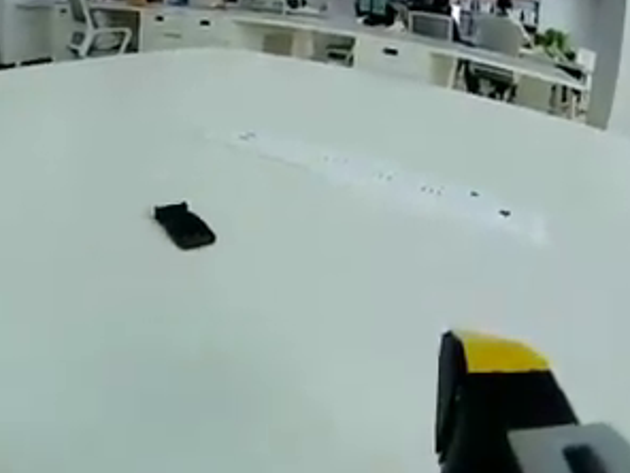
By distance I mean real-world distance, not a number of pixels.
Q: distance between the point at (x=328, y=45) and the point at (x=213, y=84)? ~273.4 cm
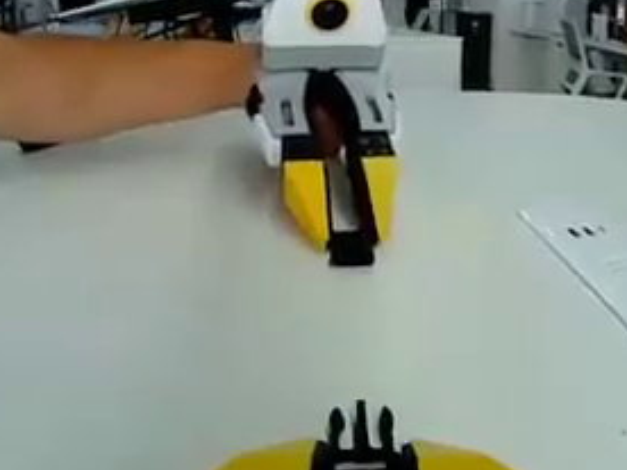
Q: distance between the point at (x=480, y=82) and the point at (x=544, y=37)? ~91.2 cm
